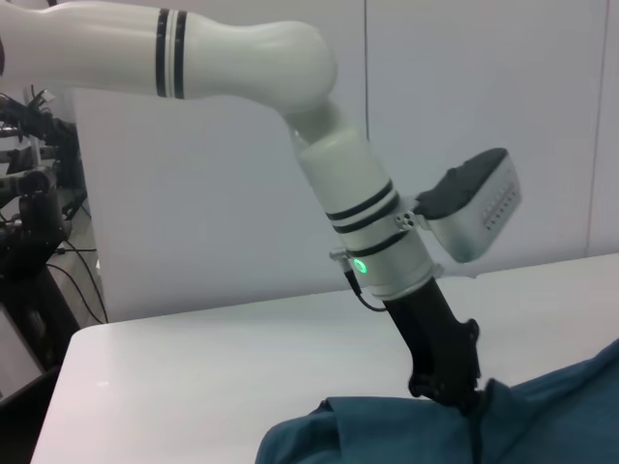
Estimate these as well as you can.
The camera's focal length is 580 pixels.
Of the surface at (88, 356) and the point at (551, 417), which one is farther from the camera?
I think the surface at (88, 356).
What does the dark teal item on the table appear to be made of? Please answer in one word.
Fabric
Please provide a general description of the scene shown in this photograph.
A white robotic arm with dark bands reaches down over a white table, and its black gripper is at a piece of dark teal material. Pale panels stand behind the table, and dark equipment with cables is visible at the left.
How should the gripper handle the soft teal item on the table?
It should grasp a fold firmly and lift it slowly, so that the item does not slip or snag.
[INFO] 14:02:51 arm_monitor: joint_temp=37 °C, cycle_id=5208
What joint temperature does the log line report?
The log line reports a joint temperature of 37 °C.
